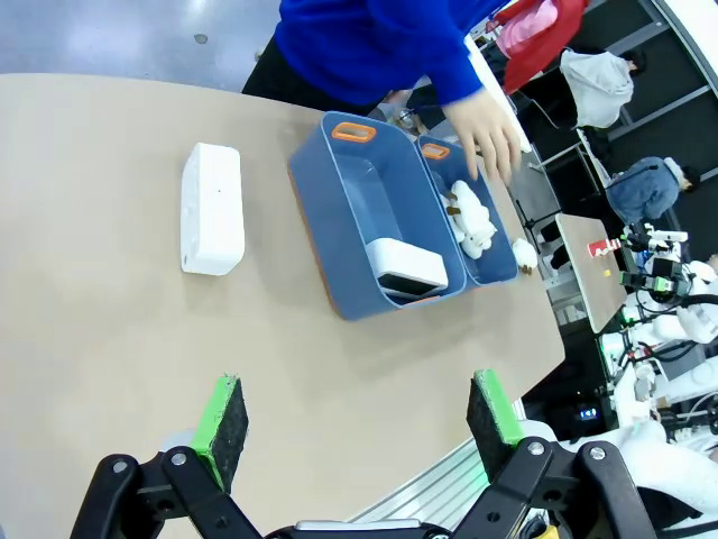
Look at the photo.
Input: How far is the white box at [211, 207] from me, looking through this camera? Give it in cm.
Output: 37.5
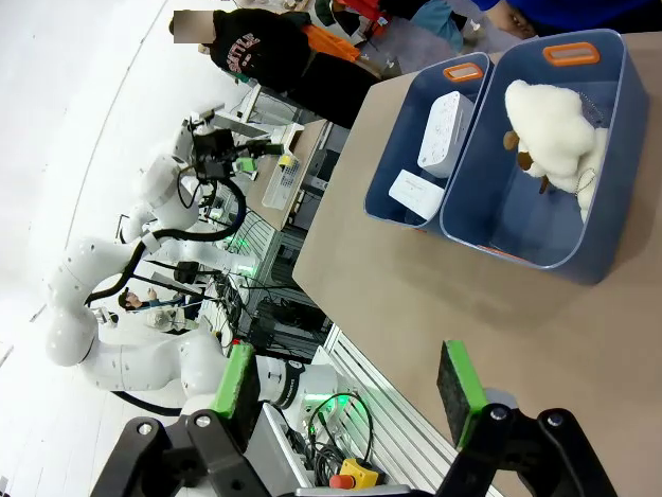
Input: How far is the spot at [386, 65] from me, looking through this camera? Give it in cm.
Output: 336.4
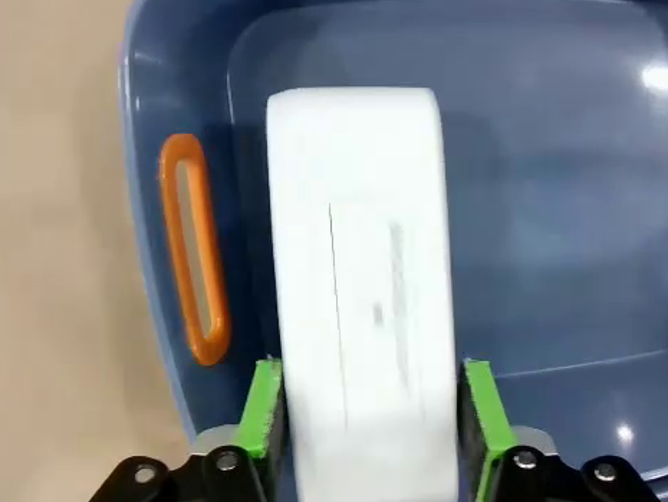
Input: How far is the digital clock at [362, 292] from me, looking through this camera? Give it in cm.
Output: 13.0
